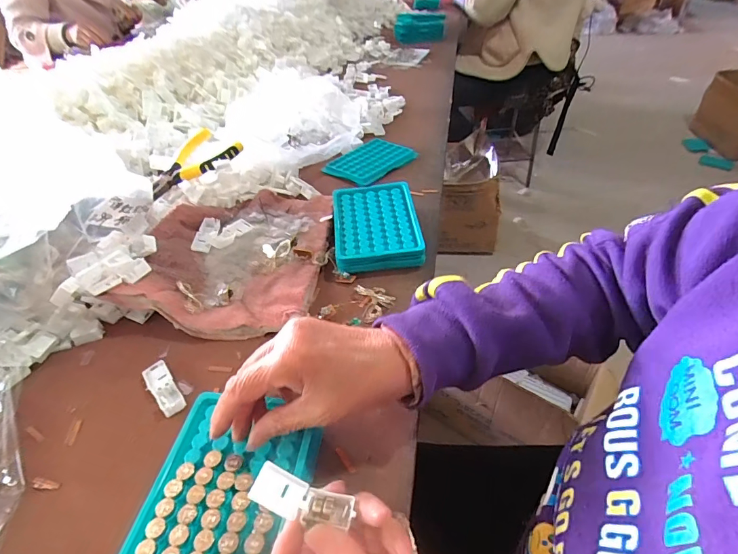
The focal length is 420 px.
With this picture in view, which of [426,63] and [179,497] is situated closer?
[179,497]

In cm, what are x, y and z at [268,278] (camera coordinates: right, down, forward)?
(-10.6, 0.2, 44.3)

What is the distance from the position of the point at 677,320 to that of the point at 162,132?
0.76 meters

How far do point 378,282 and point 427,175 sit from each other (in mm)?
234

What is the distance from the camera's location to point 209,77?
0.84 metres

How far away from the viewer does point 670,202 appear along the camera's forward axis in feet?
5.72

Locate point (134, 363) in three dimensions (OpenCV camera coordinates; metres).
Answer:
(-0.218, 0.080, 0.388)

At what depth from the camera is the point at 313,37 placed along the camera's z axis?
105.0cm

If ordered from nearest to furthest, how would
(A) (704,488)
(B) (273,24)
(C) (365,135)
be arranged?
1. (A) (704,488)
2. (C) (365,135)
3. (B) (273,24)

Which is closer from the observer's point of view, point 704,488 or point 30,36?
point 704,488

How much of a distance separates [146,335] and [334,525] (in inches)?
11.54

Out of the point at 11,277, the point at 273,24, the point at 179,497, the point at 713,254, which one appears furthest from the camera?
the point at 273,24

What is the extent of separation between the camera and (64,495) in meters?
0.30

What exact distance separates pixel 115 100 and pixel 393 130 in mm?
516

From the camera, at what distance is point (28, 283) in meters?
0.38

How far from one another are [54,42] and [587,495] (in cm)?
189.5

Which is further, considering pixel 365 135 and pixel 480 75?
pixel 480 75

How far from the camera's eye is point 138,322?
42.7 centimetres

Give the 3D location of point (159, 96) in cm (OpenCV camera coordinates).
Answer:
(-39.9, -34.4, 79.4)

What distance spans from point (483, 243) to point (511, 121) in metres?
0.82

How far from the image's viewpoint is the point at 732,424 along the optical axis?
0.620 feet

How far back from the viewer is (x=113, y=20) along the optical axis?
5.259 ft

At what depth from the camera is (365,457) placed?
0.31 m
